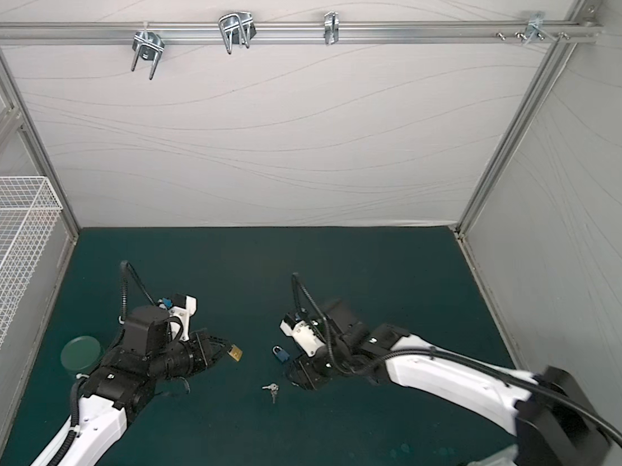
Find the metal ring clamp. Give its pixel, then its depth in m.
(331, 33), 0.797 m
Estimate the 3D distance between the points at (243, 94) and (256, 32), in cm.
15.9
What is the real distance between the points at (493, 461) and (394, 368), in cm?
19.0
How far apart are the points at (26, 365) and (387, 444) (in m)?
0.856
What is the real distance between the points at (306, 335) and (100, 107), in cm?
70.4
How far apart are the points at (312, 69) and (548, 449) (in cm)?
80.3
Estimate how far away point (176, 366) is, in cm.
67.3
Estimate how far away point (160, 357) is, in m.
0.659
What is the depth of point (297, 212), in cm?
124.7
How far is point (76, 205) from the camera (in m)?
1.191
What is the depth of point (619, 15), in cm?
75.5
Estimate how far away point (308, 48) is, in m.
0.874
